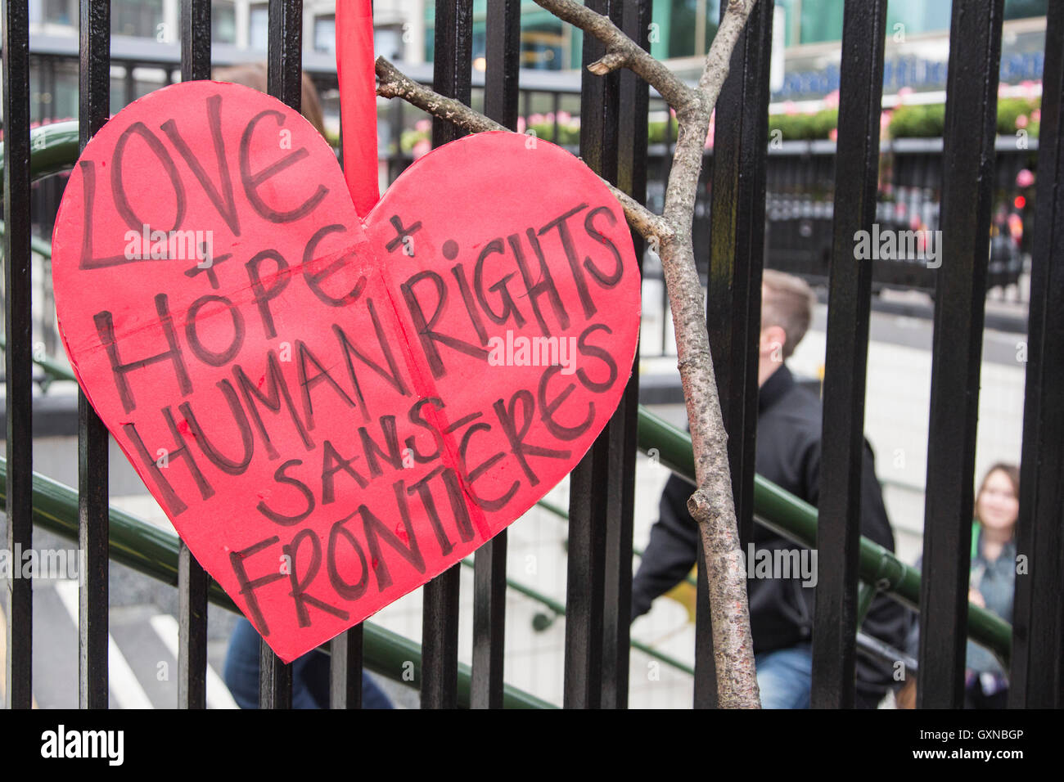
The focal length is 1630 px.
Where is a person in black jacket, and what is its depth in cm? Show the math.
Location: (801, 480)
Endpoints: (766, 269), (788, 707)
Size in pixels = sqrt((788 - 766)^2 + (707 - 269)^2) = 439 px
Physical size: about 107.2 cm
Distance = focal length * physical size / size in pixels = 1630 * 107.2 / 439 = 398.0 cm
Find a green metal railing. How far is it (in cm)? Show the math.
Location: (804, 532)
Endpoints: (642, 427), (1009, 644)
Size in pixels = sqrt((1009 - 642)^2 + (644 - 427)^2) = 426 px
Physical size: about 80.6 cm
Distance = focal length * physical size / size in pixels = 1630 * 80.6 / 426 = 308.4 cm
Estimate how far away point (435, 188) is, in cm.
228.1
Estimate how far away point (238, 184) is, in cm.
224.5
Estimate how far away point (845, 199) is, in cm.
253.5
